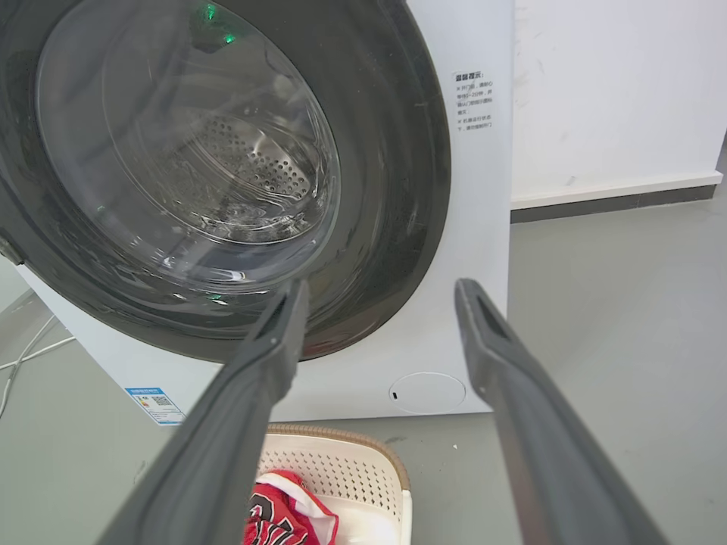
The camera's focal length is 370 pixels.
How far is pixel (335, 24) from where the picture was taken (cm)? Answer: 25.6cm, roughly.
How far is pixel (185, 57) from where the picture was taken (cm)? Answer: 35.0cm, roughly.
How far is pixel (327, 151) from where the picture was taken (cm)? Answer: 35.8cm, roughly.
How far is pixel (288, 524) from where the picture was taken (cm)? Answer: 47.4cm, roughly.
How far is pixel (201, 85) from where the picture was taken (cm)? Answer: 37.3cm, roughly.
How far is pixel (302, 56) from where the picture was taken (cm)? Answer: 28.3cm, roughly.
How far is pixel (359, 450) from where the picture was taken (cm)? Answer: Looks like 47.8cm.
How far off is pixel (201, 85) from pixel (359, 450) (cm)? Answer: About 45.3cm.
